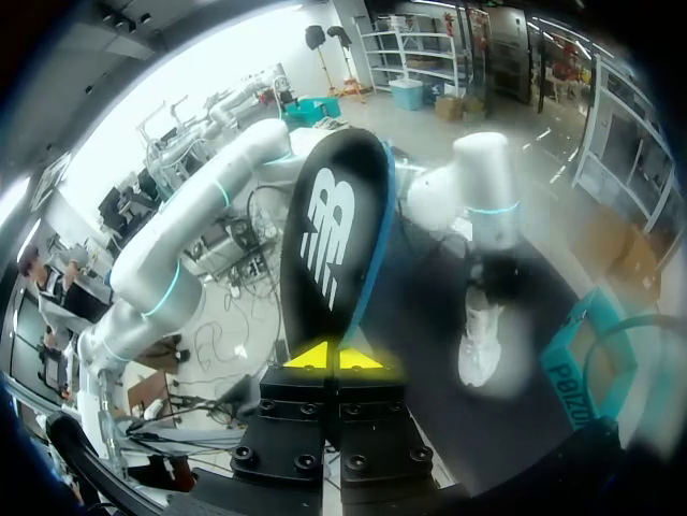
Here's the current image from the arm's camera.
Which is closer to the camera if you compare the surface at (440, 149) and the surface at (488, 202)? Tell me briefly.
The surface at (488, 202).
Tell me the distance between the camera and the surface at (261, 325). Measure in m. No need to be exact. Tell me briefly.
Looks like 1.6 meters.
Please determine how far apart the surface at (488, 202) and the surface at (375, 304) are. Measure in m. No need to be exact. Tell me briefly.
Around 0.5 meters, point to point.
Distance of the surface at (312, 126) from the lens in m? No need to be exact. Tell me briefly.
Maybe 1.5 meters.
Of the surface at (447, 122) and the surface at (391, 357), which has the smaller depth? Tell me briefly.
The surface at (391, 357) is nearer the lens.
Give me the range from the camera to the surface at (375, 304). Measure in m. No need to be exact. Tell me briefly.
Estimated at 0.7 meters.
